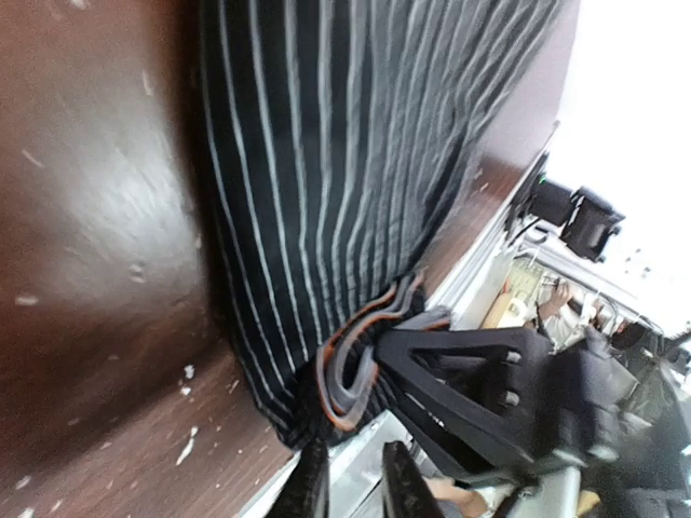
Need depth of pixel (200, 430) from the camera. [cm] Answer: 10.7 centimeters.
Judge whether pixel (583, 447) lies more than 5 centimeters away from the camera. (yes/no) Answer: Yes.
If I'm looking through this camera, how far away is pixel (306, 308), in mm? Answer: 108 millimeters.
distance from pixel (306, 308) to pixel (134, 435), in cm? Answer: 6.4 centimeters.
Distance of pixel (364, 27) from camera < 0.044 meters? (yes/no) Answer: No.
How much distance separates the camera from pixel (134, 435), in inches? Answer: 3.2 inches.
